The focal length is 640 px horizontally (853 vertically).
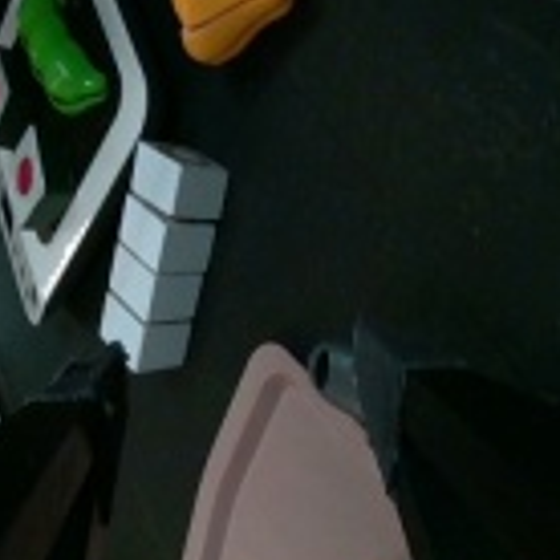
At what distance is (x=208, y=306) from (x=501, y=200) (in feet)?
0.562

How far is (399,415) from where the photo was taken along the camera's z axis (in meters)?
0.123

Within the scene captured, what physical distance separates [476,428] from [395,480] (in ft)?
0.108

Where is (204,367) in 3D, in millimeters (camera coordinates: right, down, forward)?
(-45, 39, 376)

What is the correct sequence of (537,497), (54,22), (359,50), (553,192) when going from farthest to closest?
(54,22), (359,50), (553,192), (537,497)

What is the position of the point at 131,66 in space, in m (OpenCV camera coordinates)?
(-0.086, -0.093, 0.363)

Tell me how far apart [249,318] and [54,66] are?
0.163 metres

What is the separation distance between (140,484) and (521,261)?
26.5 centimetres

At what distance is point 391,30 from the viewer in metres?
0.296

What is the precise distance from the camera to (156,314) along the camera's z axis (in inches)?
13.94

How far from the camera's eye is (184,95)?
38.4 centimetres

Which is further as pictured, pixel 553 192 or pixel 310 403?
pixel 310 403

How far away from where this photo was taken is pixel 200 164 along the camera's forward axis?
351 mm

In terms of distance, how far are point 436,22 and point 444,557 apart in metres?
0.209

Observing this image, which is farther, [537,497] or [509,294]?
[509,294]

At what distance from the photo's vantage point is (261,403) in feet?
1.096

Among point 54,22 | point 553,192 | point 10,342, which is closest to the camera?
point 553,192

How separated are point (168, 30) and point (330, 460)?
0.721 ft

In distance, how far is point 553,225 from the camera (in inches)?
9.95

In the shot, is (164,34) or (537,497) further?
(164,34)

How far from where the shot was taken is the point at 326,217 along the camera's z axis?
1.048ft

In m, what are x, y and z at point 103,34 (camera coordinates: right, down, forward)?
(-0.108, -0.112, 0.380)

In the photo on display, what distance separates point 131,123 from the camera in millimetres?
364
